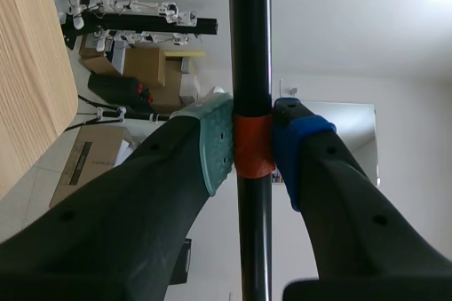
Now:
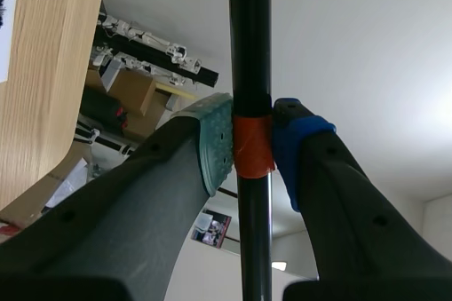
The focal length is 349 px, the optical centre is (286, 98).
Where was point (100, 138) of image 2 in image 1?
[129, 114]
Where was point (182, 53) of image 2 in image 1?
[174, 10]
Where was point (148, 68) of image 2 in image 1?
[150, 38]
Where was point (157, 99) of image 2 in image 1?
[171, 67]
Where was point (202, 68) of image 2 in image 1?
[198, 19]
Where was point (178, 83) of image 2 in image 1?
[183, 42]
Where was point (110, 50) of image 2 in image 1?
[107, 31]
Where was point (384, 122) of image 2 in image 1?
[395, 13]
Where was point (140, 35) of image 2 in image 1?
[128, 6]
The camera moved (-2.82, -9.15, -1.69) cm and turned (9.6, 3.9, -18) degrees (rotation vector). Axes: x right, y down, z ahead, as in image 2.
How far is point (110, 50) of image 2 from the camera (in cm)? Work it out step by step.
In image 1: (107, 31)
Lens distortion: small
Corrected for the turn = (107, 31) rotated by (-9.6, -3.9, 18) degrees = (103, 32)
Shift in y = 32 - 50 = -18 px
Pixels from centre = 32 - 98 = -66 px
Depth = (focal length * move down - pixels from centre * move ahead) / shift = (349 * (-9.15) - (-66) * (-1.69)) / (-18) = (-3193.35 - 111.54) / (-18) = -3304.89 / (-18) = 183.6 cm
